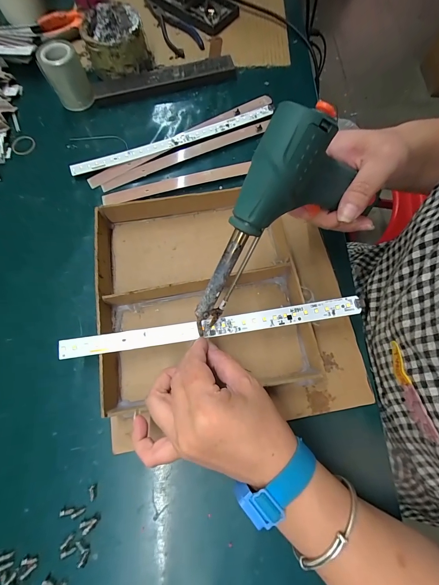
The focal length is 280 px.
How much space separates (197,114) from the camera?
1.342 ft

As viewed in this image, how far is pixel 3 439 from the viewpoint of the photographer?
0.898 ft

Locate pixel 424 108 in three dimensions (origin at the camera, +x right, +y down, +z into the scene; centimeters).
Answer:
(112.5, -100.9, 153.3)

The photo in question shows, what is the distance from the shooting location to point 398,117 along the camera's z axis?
1.538 m

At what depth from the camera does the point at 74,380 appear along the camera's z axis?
0.952 feet

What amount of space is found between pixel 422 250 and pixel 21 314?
393mm

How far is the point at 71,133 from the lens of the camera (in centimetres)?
40.2

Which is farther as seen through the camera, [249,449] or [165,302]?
[165,302]

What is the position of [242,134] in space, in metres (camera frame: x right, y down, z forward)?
(0.032, -0.219, 0.388)

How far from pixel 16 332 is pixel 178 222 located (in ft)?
0.719

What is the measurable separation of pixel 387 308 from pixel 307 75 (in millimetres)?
406

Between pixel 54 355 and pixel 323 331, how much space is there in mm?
287

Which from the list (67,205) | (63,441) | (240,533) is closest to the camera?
(240,533)

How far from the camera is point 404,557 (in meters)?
0.187

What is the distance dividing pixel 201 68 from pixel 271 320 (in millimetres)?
393

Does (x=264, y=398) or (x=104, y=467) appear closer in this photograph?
(x=264, y=398)

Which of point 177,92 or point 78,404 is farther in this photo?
point 177,92

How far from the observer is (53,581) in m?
0.235

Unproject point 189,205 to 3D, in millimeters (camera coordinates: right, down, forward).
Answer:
(-36, -103, 333)

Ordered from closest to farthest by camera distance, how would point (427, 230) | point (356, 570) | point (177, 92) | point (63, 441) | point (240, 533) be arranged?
point (356, 570) < point (427, 230) < point (240, 533) < point (63, 441) < point (177, 92)

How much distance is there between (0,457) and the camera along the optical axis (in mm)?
269

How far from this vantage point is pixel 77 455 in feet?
0.880

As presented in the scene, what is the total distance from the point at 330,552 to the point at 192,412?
0.423ft
